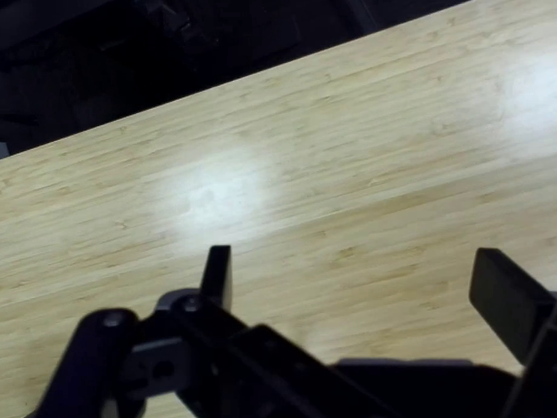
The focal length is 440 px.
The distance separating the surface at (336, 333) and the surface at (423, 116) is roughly 0.225 m.
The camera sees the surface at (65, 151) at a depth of 0.459 m.
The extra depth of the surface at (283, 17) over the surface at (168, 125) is 0.738 m.
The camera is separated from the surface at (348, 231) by 0.430 m.
